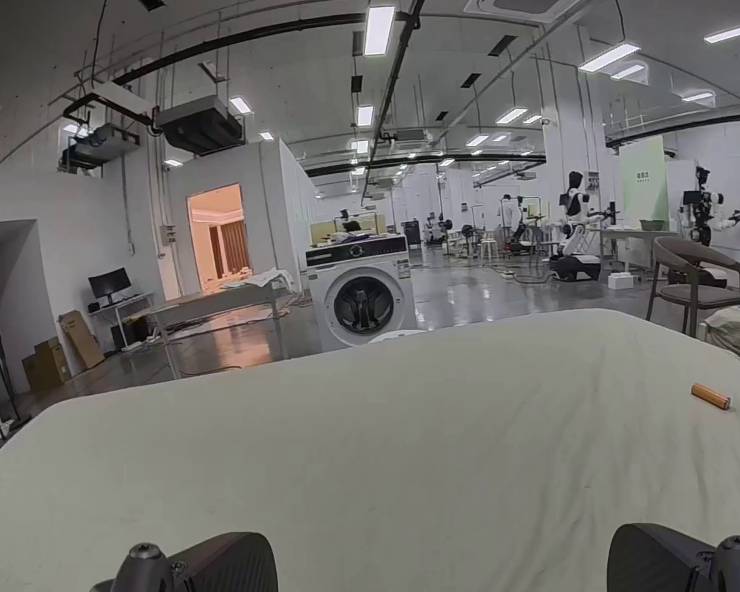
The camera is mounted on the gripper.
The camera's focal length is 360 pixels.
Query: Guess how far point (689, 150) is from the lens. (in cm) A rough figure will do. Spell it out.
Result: six hundred sixty-six centimetres
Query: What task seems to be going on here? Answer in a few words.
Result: Robot tabletop manipulation
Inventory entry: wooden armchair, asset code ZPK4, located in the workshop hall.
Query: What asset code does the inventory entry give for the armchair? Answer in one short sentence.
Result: The armchair's asset code is ZPK4.
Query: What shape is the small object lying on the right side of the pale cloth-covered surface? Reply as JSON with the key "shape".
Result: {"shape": "cylinder"}
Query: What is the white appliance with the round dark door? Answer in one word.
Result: Washer
